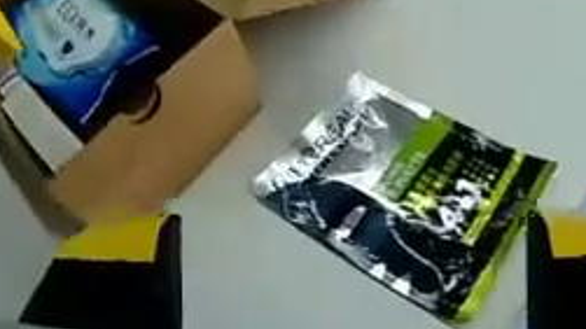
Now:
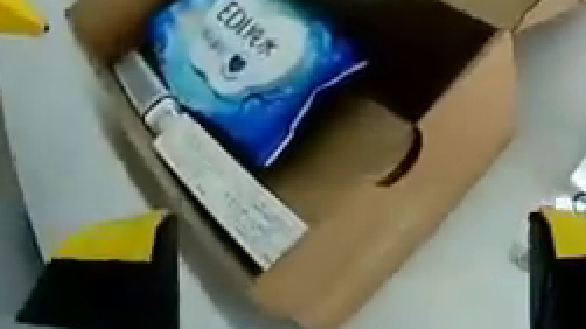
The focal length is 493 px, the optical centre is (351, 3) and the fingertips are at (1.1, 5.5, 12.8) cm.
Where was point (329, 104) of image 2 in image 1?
[128, 78]
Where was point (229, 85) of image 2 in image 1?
[61, 64]
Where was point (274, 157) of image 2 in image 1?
[87, 117]
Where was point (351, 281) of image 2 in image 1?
[121, 199]
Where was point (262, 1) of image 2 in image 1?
out of view
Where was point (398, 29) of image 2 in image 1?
[179, 20]
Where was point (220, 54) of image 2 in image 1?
[56, 40]
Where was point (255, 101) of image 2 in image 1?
[79, 76]
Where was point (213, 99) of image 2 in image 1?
[49, 75]
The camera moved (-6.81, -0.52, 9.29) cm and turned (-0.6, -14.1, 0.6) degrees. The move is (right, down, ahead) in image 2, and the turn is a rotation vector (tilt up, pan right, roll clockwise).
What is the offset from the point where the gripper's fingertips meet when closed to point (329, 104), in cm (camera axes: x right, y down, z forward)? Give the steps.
In image 1: (128, 78)
Lens distortion: too large to triangulate
Estimated depth: about 31.8 cm
Right of the camera: about -1.4 cm
Down from the camera: about 6.7 cm
Offset = (right, down, depth) - fingertips = (-1.4, 6.7, 31.8) - (1.1, 5.5, 12.8) = (-2.5, 1.2, 19.0) cm
Would the fingertips close on that exact spot? no
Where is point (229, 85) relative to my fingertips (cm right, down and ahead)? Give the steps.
In image 1: (61, 64)
Lens distortion: too large to triangulate
Estimated depth: about 31.8 cm
Right of the camera: about -8.1 cm
Down from the camera: about 5.5 cm
Offset = (right, down, depth) - fingertips = (-8.1, 5.5, 31.8) - (1.1, 5.5, 12.8) = (-9.2, 0.0, 19.0) cm
Would the fingertips close on that exact spot? no
